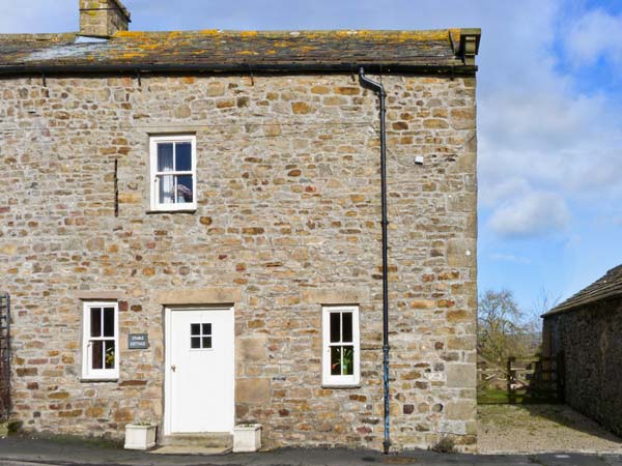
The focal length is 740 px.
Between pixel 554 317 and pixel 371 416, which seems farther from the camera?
pixel 554 317

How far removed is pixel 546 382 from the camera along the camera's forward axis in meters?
20.8

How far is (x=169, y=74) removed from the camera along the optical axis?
494 inches

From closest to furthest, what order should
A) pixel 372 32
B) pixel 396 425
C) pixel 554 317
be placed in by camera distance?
pixel 396 425
pixel 372 32
pixel 554 317

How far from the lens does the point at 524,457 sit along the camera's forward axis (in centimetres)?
1157

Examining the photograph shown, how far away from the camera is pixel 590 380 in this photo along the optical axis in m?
17.2

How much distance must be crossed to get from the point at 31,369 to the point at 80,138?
3925 mm

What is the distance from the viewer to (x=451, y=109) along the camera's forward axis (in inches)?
485

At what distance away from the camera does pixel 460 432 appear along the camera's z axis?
11.8 metres

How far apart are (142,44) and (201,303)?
5239 millimetres

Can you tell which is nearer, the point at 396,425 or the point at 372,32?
the point at 396,425

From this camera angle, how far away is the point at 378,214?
1220 centimetres

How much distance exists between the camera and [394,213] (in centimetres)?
1218

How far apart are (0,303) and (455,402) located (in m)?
7.67

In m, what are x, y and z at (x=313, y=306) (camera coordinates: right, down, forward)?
(0.04, 1.19, 12.11)

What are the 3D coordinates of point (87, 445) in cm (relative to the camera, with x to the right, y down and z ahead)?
(-351, 335, 1169)

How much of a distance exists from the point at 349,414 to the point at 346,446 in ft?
1.64

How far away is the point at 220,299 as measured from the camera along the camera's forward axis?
12.2 metres

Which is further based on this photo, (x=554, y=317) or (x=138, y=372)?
(x=554, y=317)

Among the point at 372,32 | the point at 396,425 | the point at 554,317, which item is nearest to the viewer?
the point at 396,425

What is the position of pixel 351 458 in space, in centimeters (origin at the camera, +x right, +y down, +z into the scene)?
(61, 338, 1113)

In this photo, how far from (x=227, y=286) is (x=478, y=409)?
9136mm

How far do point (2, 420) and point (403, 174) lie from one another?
7.70 meters
